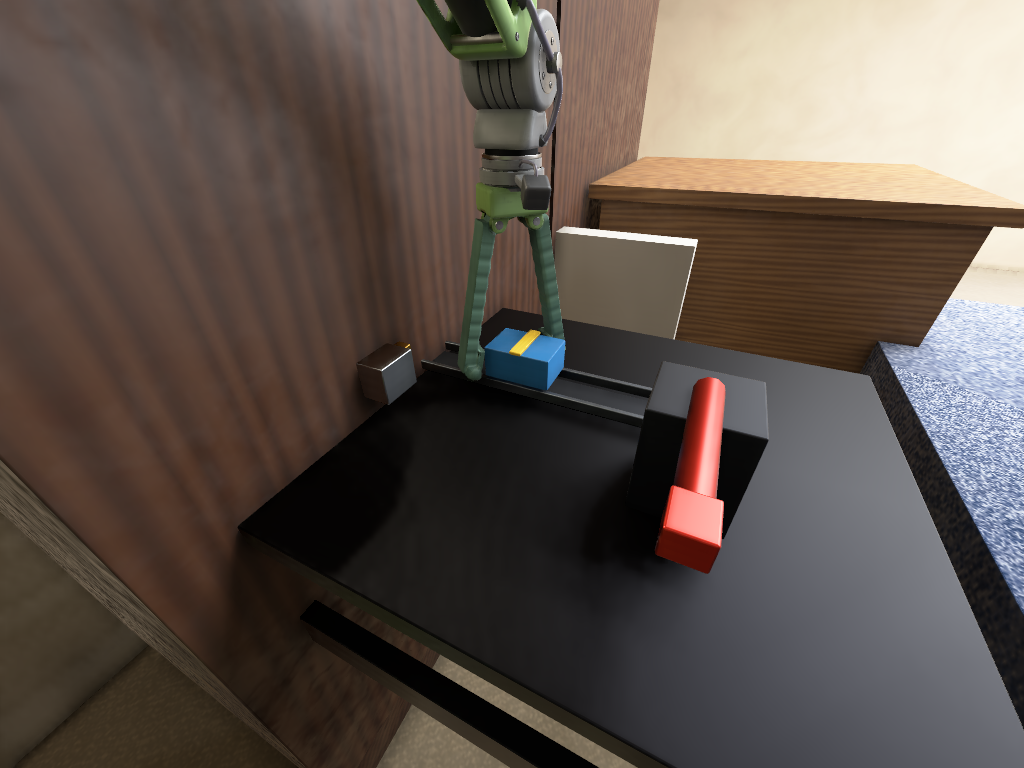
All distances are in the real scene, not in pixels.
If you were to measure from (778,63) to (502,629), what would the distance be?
4246 mm

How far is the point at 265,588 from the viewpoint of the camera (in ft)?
1.424

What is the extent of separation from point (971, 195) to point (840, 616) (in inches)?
43.26

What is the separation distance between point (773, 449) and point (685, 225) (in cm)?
77.7

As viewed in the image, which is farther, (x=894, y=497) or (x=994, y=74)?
(x=994, y=74)

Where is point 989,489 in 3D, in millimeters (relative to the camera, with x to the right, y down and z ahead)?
(718, 159, 613)

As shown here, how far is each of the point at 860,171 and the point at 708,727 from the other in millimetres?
1557

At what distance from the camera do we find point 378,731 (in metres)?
0.746

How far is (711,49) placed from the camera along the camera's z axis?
10.350 feet

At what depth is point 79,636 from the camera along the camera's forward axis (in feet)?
2.800

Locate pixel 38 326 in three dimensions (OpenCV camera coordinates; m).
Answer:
(-0.277, -0.034, 0.238)

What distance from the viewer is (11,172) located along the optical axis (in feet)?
0.709

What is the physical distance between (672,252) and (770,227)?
0.306 metres

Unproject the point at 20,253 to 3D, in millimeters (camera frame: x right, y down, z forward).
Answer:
(-272, -72, 225)

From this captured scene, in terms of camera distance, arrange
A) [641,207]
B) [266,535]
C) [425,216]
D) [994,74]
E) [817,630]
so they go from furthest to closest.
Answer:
[994,74], [641,207], [425,216], [266,535], [817,630]

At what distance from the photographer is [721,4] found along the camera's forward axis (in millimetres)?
3008

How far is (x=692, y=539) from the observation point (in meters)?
0.218

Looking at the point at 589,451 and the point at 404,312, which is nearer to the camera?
the point at 589,451

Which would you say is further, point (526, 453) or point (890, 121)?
point (890, 121)

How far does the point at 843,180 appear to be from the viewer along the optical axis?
1068 mm

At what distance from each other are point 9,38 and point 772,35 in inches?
166.76

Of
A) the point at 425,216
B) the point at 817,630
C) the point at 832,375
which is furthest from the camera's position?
the point at 832,375

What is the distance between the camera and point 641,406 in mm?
518
